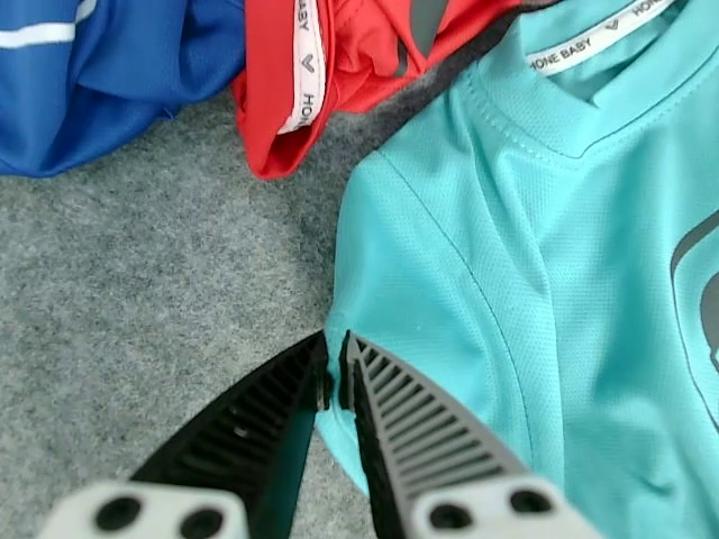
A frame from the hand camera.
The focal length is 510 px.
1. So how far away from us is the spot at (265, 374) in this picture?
about 4.5 in
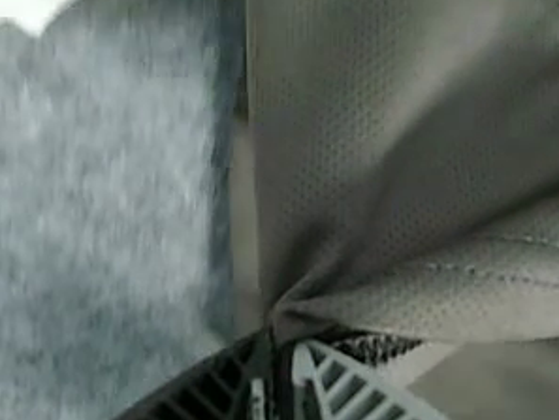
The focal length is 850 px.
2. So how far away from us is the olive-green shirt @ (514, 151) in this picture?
about 7.3 in
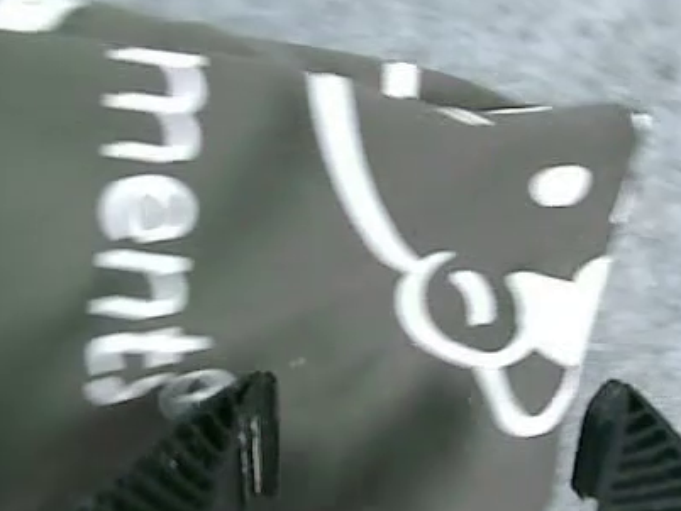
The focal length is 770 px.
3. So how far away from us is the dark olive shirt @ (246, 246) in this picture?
about 6.0 in
